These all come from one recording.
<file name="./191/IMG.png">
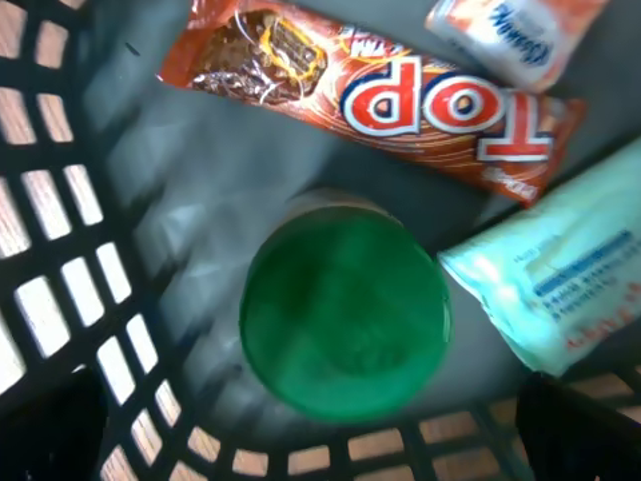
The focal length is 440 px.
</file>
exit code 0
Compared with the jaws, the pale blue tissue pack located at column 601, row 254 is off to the right.
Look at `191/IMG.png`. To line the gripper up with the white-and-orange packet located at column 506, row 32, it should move eight centimetres to the right and seven centimetres up.
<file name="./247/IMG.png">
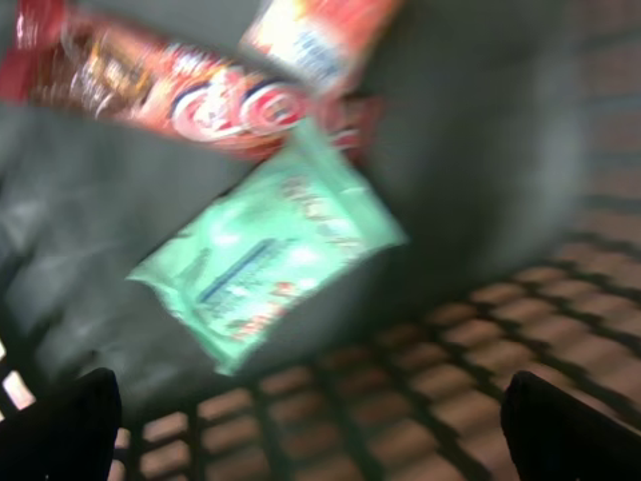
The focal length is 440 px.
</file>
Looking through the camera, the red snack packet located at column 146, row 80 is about twenty centimetres away.
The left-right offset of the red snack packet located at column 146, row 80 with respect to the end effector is eight centimetres to the left.
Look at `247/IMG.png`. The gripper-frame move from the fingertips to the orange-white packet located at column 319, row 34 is one centimetre to the right, seven centimetres up and seventeen centimetres forward.
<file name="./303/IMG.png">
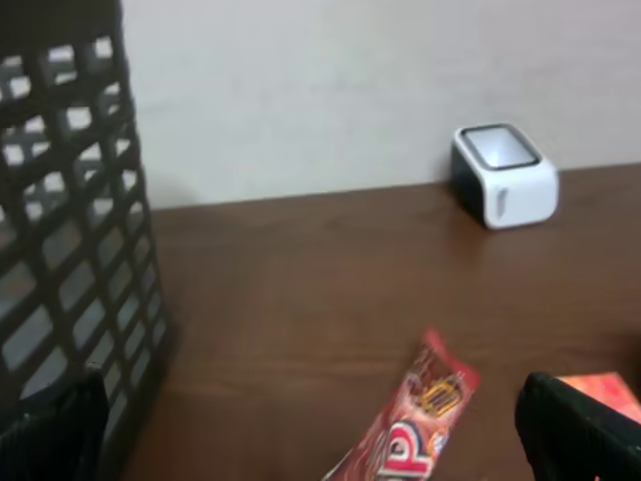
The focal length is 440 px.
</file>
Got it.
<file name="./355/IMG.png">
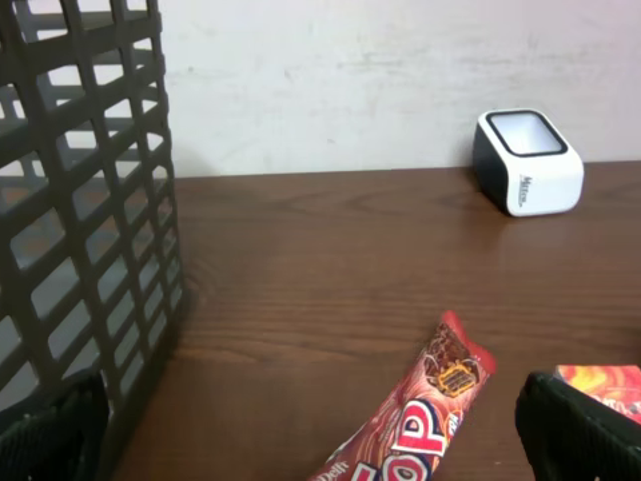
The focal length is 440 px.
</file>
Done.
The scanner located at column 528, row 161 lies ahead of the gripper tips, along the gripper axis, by thirty-eight centimetres.
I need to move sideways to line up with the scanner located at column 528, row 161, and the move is twenty-three centimetres to the right.
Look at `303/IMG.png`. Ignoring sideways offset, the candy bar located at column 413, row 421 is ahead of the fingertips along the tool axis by twelve centimetres.
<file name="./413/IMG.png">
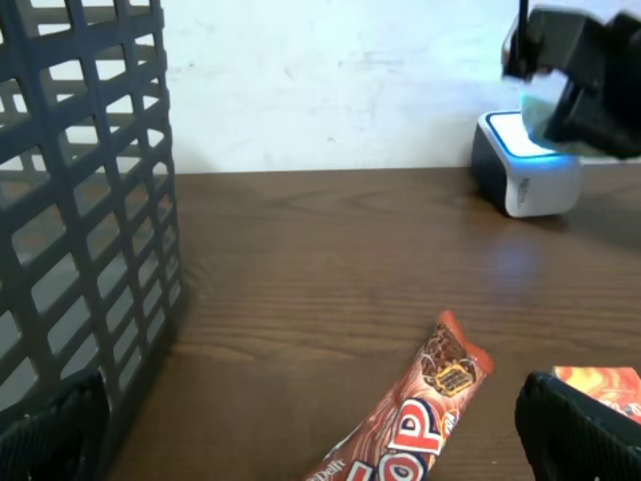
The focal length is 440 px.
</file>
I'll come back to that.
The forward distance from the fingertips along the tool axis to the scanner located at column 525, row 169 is thirty-seven centimetres.
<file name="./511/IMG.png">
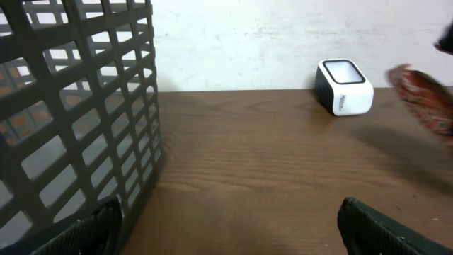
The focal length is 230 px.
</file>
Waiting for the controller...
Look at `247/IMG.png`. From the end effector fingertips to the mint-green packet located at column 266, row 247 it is thirteen centimetres.
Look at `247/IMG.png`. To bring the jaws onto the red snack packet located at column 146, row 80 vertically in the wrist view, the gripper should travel five centimetres up.
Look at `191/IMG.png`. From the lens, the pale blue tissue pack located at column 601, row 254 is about nineteen centimetres away.
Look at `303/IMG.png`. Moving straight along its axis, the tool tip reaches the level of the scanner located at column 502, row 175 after thirty-eight centimetres.
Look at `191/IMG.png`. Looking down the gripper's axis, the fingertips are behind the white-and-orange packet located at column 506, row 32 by twelve centimetres.
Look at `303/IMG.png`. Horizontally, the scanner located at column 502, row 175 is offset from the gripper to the right.
